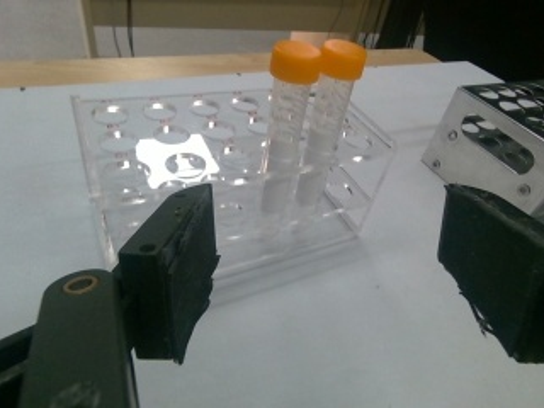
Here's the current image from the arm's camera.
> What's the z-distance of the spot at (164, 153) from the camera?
16.8 cm.
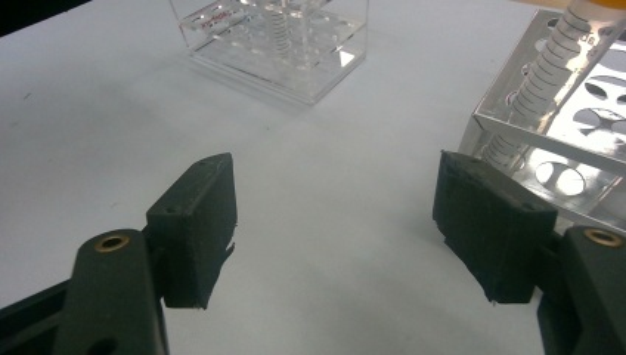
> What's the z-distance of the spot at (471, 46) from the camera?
28.6 cm.
